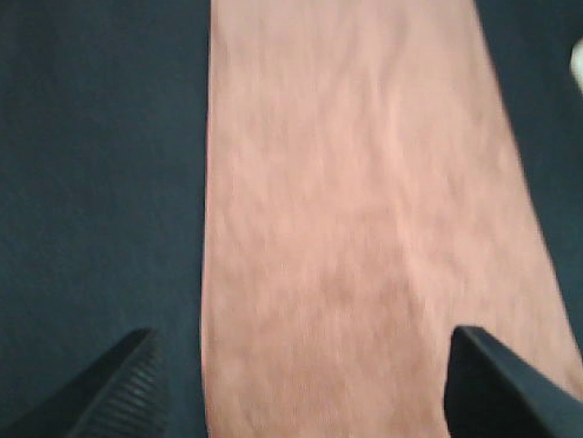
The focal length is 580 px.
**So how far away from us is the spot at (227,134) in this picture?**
~42.3 centimetres

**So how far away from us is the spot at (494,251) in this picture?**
~50.0 centimetres

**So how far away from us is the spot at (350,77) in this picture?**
~51.7 centimetres

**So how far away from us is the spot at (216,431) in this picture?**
~32.4 centimetres

